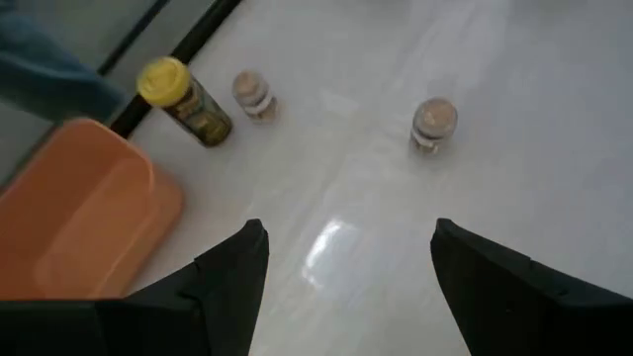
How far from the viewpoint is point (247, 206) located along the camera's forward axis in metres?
0.368

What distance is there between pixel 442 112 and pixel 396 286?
17.3cm

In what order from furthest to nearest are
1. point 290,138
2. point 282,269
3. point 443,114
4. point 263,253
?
1. point 290,138
2. point 282,269
3. point 443,114
4. point 263,253

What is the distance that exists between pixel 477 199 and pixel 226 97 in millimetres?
325

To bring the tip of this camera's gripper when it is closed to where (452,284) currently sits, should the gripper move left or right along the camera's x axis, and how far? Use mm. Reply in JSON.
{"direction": "right", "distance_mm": 28}

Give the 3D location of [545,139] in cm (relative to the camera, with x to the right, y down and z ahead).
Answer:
(23.7, -4.3, 33.3)

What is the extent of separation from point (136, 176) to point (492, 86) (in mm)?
439

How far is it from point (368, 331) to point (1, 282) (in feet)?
1.295

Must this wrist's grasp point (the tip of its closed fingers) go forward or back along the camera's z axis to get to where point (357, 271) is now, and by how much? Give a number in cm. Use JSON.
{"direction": "forward", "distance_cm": 21.5}

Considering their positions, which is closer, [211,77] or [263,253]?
[263,253]

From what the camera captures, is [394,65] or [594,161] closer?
[594,161]

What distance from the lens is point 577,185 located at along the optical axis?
31.4 cm

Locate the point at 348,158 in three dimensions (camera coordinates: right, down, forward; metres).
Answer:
(0.033, -0.025, 0.364)

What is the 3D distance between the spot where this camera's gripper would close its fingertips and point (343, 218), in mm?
236

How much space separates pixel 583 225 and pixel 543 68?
178 mm

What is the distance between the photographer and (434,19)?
401 mm

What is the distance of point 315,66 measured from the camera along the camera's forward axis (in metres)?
0.410

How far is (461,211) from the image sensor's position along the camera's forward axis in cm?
32.5

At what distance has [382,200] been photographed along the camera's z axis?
0.343 m

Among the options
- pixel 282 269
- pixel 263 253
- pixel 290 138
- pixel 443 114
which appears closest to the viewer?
pixel 263 253

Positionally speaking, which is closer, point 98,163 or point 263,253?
point 263,253

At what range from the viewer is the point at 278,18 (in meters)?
0.446

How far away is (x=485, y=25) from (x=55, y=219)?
56.6 centimetres

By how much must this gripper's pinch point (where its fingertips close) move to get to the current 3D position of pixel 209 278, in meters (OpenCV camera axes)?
(-0.033, 0.001, -0.044)

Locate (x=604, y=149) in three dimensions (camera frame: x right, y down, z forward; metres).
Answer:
(0.288, -0.031, 0.320)

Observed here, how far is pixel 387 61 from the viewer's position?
0.394m

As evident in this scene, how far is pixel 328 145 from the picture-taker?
14.69 inches
